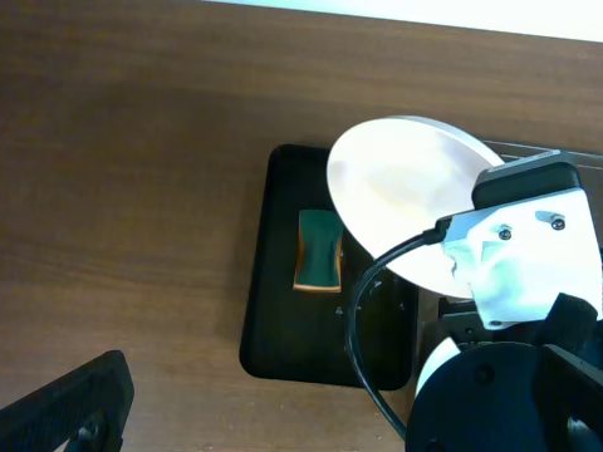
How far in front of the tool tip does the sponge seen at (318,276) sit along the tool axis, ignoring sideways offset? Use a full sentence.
Looking down the gripper's axis, the fingertips are behind the sponge seen at (318,276) by 33 centimeters.
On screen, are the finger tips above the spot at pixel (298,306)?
No.
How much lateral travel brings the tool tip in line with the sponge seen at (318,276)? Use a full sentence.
The lateral move that lines the hand up with the sponge seen at (318,276) is 2 centimeters left.
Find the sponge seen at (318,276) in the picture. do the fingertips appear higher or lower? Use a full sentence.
In the picture, the fingertips appear lower than the sponge seen at (318,276).
